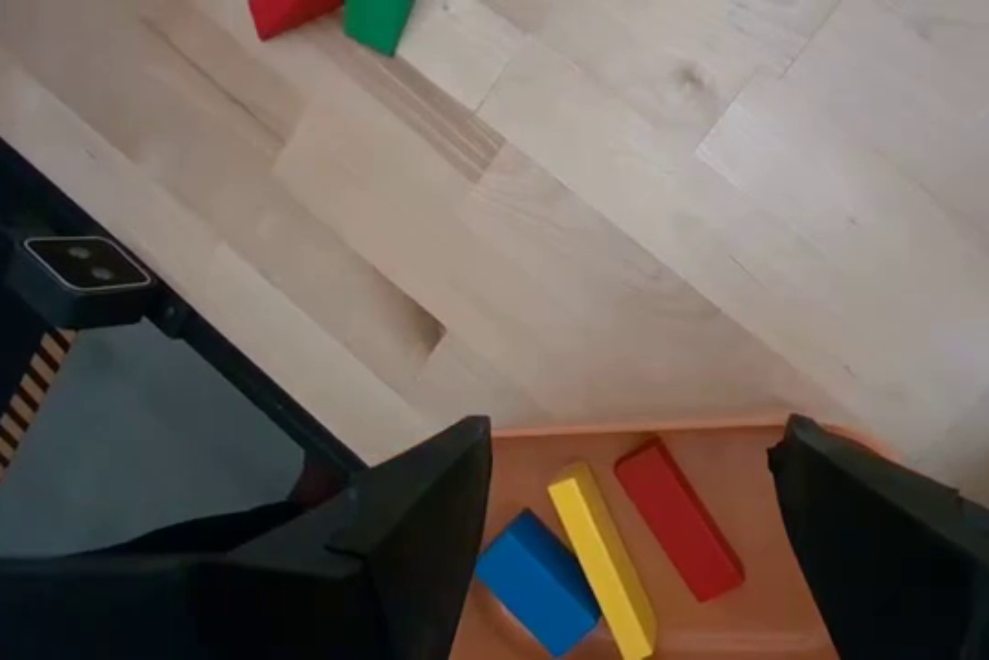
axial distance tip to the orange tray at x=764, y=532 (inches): 5
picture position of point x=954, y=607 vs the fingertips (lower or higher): lower
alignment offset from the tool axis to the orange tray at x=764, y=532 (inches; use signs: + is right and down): 3, 5
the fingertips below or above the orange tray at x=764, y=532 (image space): above
